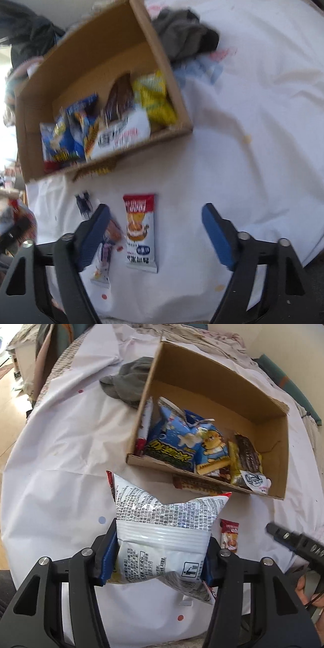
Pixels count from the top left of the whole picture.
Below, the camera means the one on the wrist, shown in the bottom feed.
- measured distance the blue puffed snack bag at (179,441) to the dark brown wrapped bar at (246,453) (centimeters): 14.0
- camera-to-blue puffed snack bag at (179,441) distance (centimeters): 20.5
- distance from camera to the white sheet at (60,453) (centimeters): 20.2
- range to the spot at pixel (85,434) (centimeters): 22.6
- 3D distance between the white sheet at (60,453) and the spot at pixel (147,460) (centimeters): 15.6
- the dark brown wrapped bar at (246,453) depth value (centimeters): 24.8
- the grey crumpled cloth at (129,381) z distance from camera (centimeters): 25.7
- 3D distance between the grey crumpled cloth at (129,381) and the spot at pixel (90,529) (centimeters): 28.4
